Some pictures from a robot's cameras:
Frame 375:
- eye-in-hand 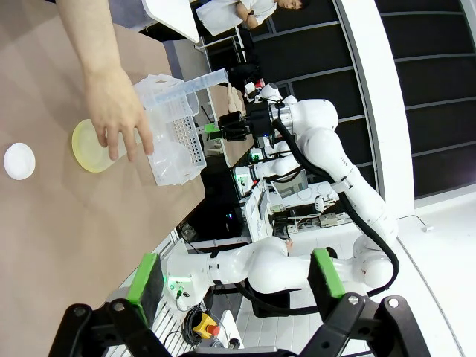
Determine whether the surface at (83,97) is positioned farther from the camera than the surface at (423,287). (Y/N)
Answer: N
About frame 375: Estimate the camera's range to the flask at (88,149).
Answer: about 0.46 meters
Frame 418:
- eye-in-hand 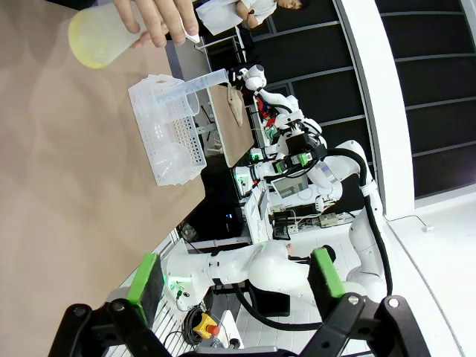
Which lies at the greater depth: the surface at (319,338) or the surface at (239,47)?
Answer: the surface at (239,47)
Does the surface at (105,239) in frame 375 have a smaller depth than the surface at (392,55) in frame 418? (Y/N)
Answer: Y
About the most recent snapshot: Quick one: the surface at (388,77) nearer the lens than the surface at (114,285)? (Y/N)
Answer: N
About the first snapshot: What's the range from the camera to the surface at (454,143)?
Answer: about 3.82 meters
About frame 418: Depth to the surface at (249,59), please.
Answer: about 4.04 meters
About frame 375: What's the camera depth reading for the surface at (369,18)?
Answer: about 3.66 meters
